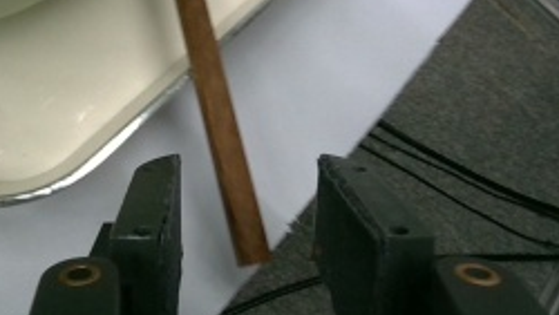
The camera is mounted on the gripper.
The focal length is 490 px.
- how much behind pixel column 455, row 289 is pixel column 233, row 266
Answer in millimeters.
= 57
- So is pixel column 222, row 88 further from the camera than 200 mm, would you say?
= Nope
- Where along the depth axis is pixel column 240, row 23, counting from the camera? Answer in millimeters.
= 120
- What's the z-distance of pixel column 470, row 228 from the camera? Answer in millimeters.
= 895
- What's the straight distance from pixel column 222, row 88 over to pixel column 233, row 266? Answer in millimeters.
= 48
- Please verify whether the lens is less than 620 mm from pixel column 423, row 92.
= Nope
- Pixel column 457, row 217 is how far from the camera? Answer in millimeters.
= 891
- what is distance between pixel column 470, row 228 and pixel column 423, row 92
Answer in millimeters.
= 254
